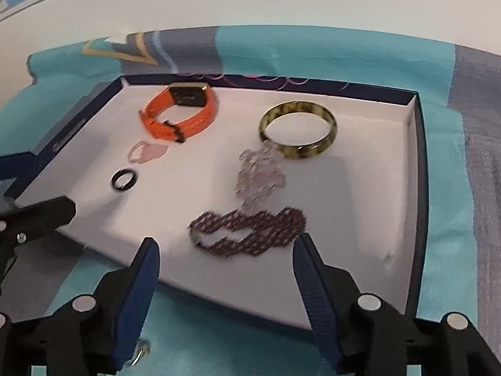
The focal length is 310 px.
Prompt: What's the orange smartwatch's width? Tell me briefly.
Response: I'd say 68 mm.

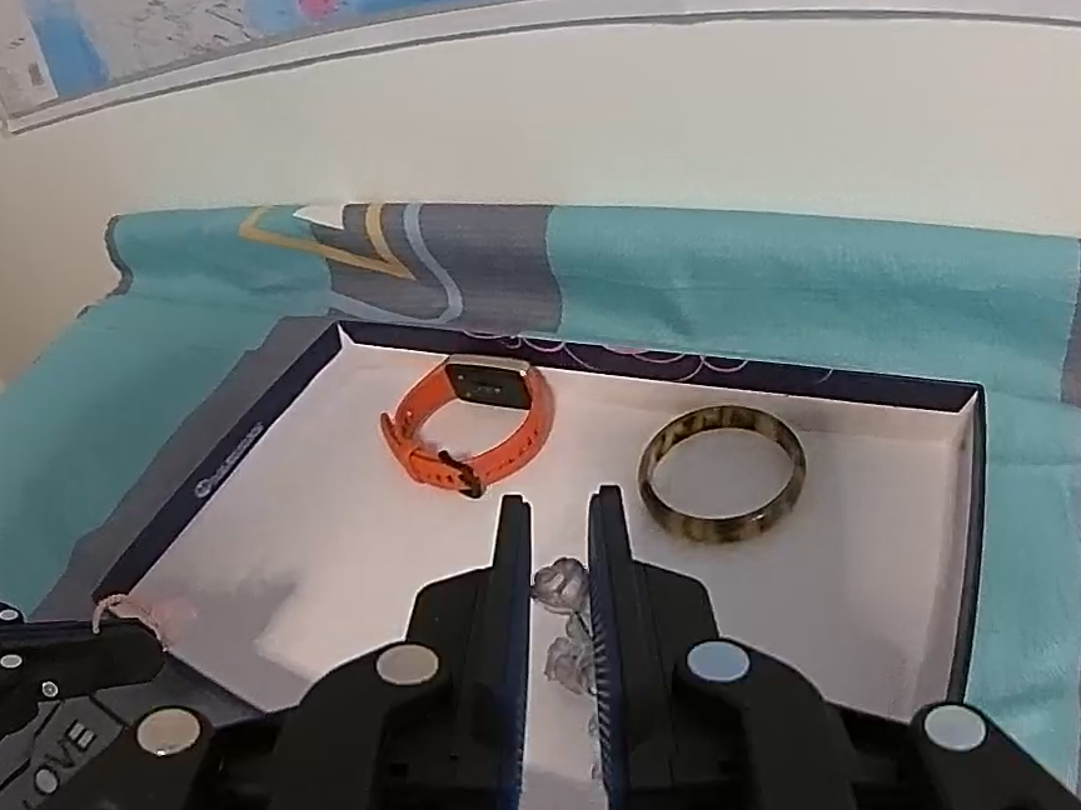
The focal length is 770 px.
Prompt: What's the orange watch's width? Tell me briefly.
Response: I'd say 68 mm.

